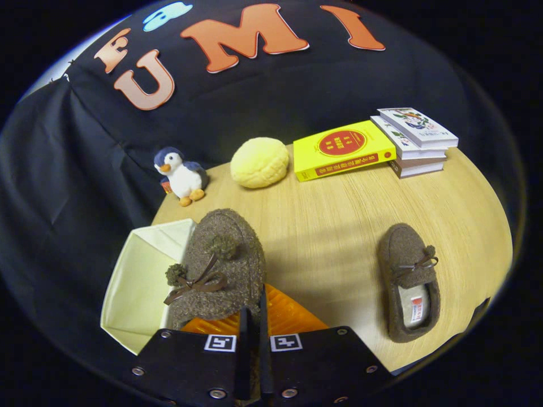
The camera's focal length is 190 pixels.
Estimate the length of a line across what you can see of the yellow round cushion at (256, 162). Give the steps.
True span ≈ 15.0 cm
Edge pixels: (230, 162), (288, 162)
Span in the image = 288 - 230 = 58 px
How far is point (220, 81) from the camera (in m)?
0.485
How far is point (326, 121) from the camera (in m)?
0.560
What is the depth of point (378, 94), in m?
0.401
